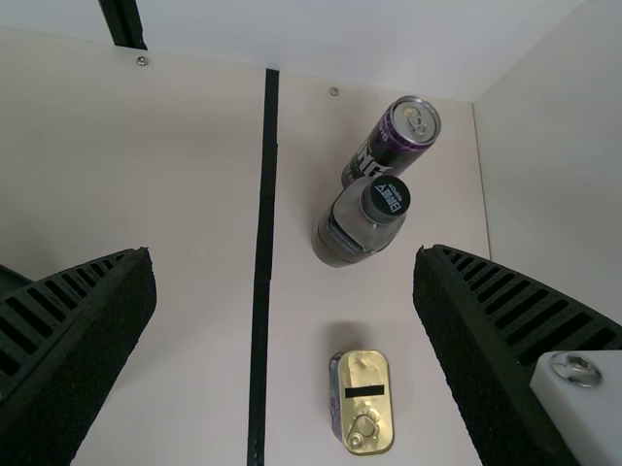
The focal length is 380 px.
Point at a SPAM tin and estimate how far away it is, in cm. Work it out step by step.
Location: (364, 404)
Edges: (332, 405), (391, 400)
Apparent size = sqrt((391 - 332)^2 + (405 - 400)^2) = 59 px
Actual size: about 6.2 cm
Distance from the camera = focal length * actual size / apparent size = 380 * 6.2 / 59 = 39.9 cm
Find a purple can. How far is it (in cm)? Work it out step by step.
Location: (395, 140)
Edges: (370, 133), (411, 163)
Apparent size = sqrt((411 - 370)^2 + (163 - 133)^2) = 51 px
Actual size: about 5.2 cm
Distance from the camera = focal length * actual size / apparent size = 380 * 5.2 / 51 = 38.7 cm
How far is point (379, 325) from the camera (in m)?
0.463
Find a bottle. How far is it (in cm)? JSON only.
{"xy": [359, 222], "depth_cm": 34.7}
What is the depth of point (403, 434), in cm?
43.4
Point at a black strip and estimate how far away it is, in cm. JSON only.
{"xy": [262, 252], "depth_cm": 45.4}
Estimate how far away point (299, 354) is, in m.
0.432
